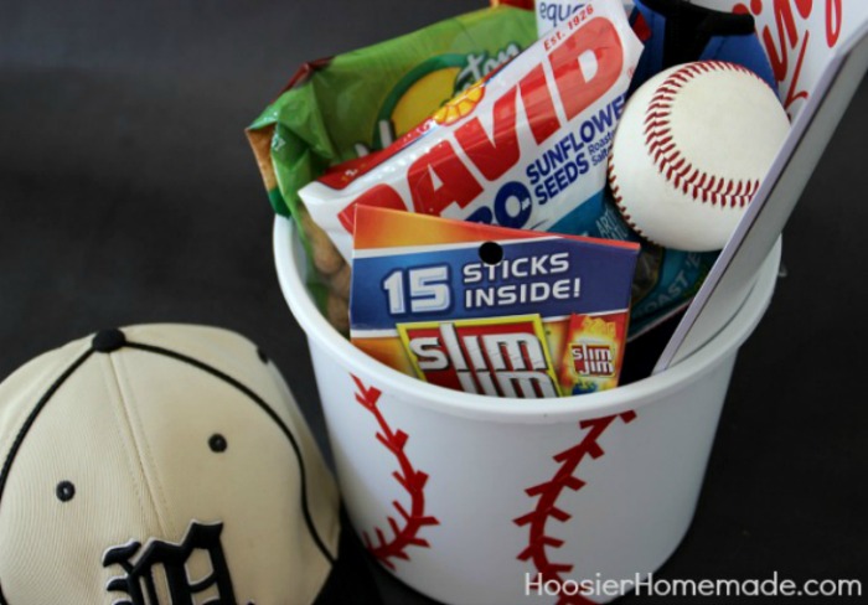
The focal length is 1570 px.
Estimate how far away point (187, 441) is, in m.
0.65
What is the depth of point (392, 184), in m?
0.63
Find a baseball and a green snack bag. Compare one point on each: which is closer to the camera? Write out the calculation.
Baseball: at (693, 153), depth: about 58.1 cm
Green snack bag: at (371, 115), depth: about 70.0 cm
Depths: 58.1 < 70.0
Answer: baseball
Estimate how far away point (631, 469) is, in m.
0.64
